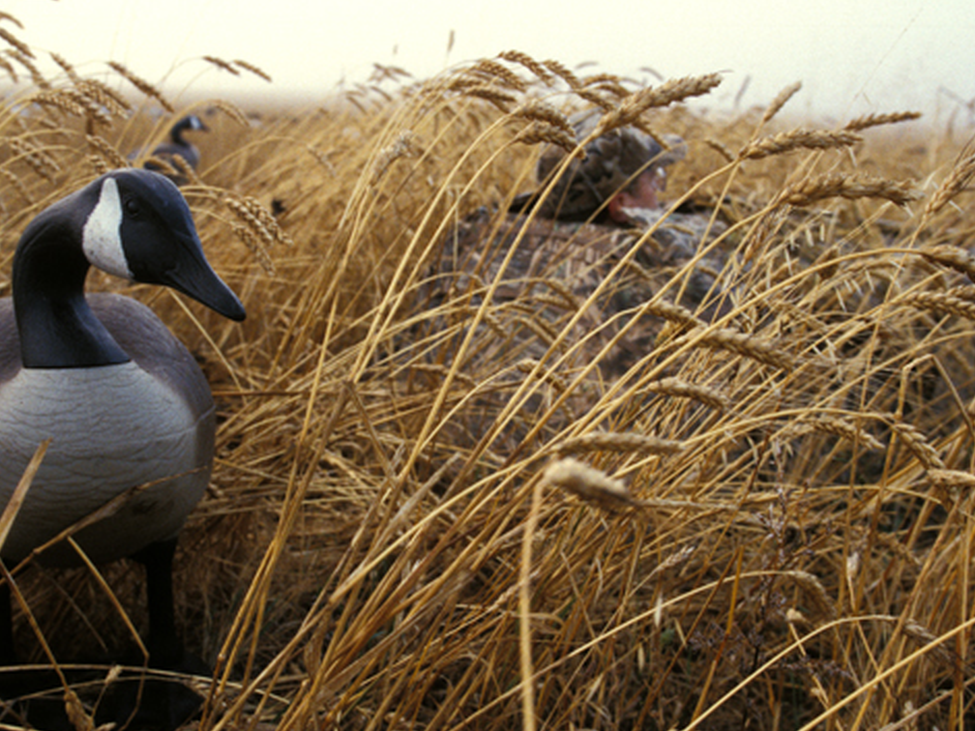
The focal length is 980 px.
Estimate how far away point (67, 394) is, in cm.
91.1
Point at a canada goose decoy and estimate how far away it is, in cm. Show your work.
Pixel: (77, 398)
Edge pixels: (15, 663), (123, 170)
Size in pixels = sqrt((123 - 15)**2 + (663 - 170)**2) = 505 px
Physical size ~ 48.3 cm
Distance = focal length * physical size / size in pixels = 980 * 48.3 / 505 = 93.7 cm
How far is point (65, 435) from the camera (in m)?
0.900
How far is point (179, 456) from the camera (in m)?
0.957
